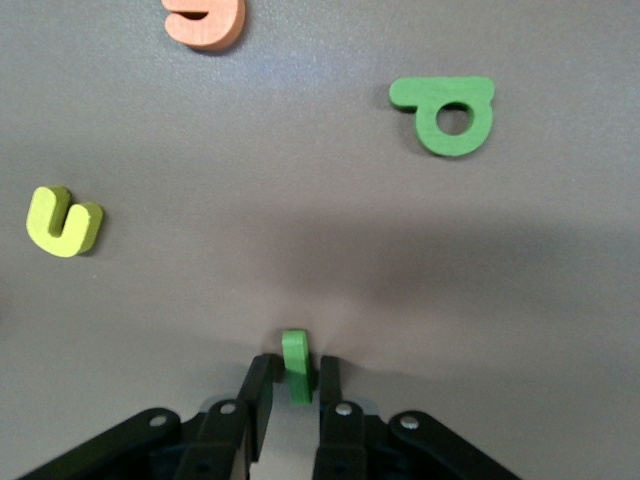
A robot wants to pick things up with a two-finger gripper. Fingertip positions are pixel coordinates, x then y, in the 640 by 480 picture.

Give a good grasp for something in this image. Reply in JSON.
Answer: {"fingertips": [[260, 364], [337, 363]]}

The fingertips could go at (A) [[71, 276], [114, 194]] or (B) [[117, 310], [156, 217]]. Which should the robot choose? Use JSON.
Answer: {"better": "A", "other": "misses"}

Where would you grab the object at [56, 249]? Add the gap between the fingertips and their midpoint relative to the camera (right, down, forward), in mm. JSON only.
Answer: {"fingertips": [[16, 194], [121, 248]], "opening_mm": 47, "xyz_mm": [-100, -8, 151]}

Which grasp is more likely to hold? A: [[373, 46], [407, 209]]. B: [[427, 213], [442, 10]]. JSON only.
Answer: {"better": "B", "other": "slips"}

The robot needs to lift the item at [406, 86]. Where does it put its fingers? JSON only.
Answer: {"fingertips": [[431, 186], [441, 42]]}

